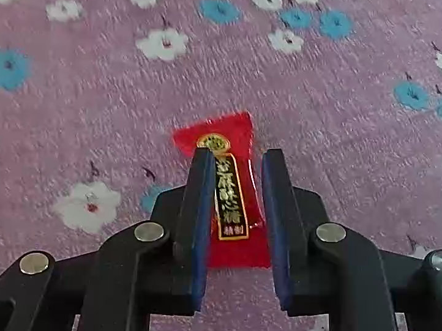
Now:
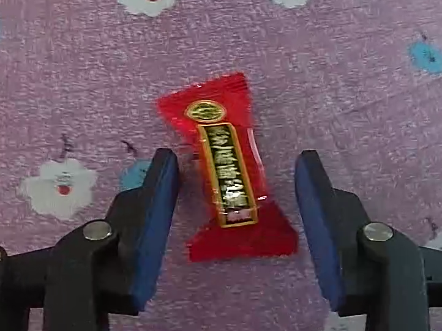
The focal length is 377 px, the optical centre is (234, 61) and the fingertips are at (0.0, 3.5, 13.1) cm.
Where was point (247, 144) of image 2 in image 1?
[246, 172]
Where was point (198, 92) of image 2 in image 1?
[207, 127]
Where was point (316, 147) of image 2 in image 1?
[308, 174]
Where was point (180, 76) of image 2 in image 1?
[191, 113]
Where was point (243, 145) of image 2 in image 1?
[242, 173]
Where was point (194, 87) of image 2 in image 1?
[204, 123]
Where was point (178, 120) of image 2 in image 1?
[190, 150]
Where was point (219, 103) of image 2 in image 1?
[225, 136]
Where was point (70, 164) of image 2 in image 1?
[97, 186]
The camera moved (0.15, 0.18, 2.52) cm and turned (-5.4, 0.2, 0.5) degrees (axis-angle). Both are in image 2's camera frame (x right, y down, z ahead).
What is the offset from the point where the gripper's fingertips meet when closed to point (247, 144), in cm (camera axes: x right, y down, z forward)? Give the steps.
Match in image 1: (246, 172)
Lens distortion: too large to triangulate
Depth by eye: about 11.9 cm
Right of the camera = (x - centre x) * depth / focal length = (247 - 234) * 11.9 / 377 = 0.4 cm
Down from the camera = (y - centre y) * depth / focal length = (144 - 61) * 11.9 / 377 = 2.6 cm
Offset = (right, down, depth) - fingertips = (0.4, 2.6, 11.9) - (0.0, 3.5, 13.1) = (0.4, -0.9, -1.2) cm
If I closed now, would that point be between the fingertips? maybe
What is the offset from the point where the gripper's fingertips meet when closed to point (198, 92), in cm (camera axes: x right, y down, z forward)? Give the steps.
Match in image 1: (207, 127)
Lens distortion: small
Without the rotation = (207, 127) rotated by (5.4, -0.2, -0.5) degrees = (206, 91)
Disparity in x = 206 - 198 = 8 px, too small to triangulate
Depth by eye: about 13.6 cm
Right of the camera = (x - centre x) * depth / focal length = (198 - 234) * 13.6 / 377 = -1.3 cm
Down from the camera = (y - centre y) * depth / focal length = (92 - 61) * 13.6 / 377 = 1.1 cm
Offset = (right, down, depth) - fingertips = (-1.3, 1.1, 13.6) - (0.0, 3.5, 13.1) = (-1.3, -2.4, 0.5) cm
If I closed now, would that point be between the fingertips? no
